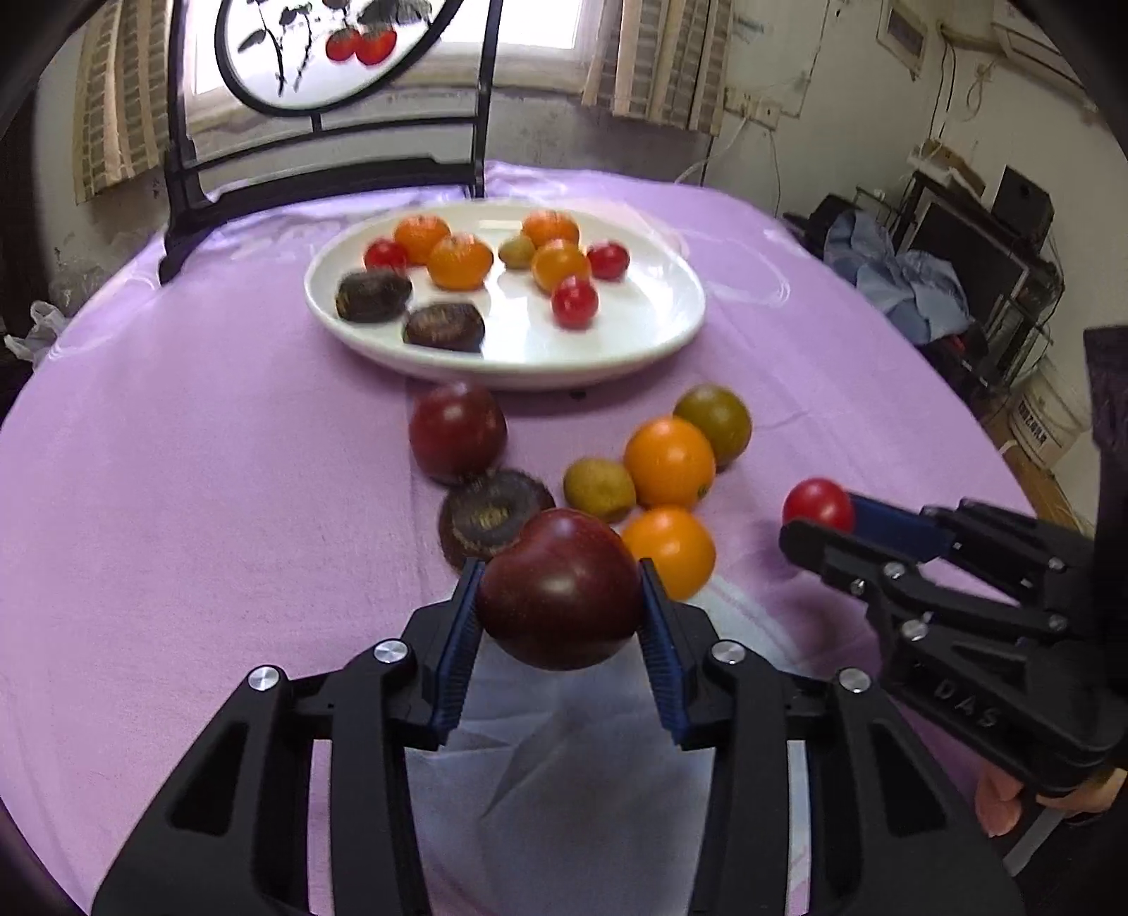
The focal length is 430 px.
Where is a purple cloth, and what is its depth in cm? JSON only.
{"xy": [217, 504], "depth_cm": 14.7}
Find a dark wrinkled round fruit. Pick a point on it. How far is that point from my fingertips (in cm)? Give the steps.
Where the fingertips would meet: pixel (557, 576), depth: about 13.1 cm
Dark wrinkled round fruit: pixel (483, 516), depth: about 14.6 cm
Ahead = object depth - fingertip depth = 14.6 - 13.1 = 1.5 cm
Right of the fingertips: about -2.5 cm
Down from the fingertips: about -1.7 cm
Total distance = sqrt(ahead^2 + right^2 + down^2) = sqrt(1.5^2 + (-2.5)^2 + (-1.7)^2) = 3.4 cm
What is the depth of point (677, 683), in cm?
7.3
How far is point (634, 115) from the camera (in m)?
0.651
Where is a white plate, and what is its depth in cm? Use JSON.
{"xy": [652, 313], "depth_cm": 27.3}
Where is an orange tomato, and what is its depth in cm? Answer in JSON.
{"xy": [671, 539], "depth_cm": 13.7}
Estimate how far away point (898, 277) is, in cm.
77.6
